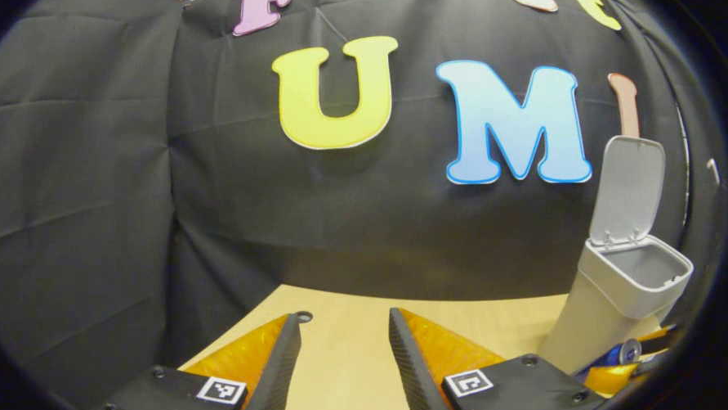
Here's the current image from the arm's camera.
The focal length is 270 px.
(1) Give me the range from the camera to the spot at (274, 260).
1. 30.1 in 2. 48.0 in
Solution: 1
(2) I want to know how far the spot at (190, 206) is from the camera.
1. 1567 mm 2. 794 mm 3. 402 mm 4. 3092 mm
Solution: 2
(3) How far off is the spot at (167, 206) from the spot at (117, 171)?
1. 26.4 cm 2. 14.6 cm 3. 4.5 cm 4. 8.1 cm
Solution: 1
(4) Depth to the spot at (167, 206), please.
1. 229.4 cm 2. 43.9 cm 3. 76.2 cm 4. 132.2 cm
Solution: 3
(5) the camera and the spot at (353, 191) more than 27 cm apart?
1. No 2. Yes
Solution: 2
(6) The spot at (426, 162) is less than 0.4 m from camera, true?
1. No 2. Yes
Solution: 1
